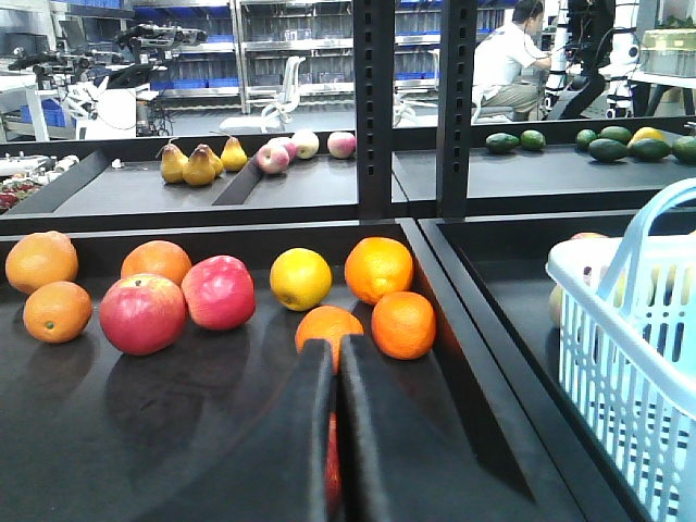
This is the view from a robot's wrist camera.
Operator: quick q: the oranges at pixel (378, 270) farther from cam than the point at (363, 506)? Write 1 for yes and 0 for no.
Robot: 1
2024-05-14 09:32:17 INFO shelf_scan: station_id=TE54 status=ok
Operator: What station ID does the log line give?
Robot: TE54
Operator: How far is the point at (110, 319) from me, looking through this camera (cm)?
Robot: 60.3
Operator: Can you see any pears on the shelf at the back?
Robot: Yes
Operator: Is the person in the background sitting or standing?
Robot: Sitting
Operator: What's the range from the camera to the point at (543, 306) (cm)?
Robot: 71.9
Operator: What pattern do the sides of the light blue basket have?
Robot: A grid of slots
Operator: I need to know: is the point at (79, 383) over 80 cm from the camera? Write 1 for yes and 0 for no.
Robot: 0
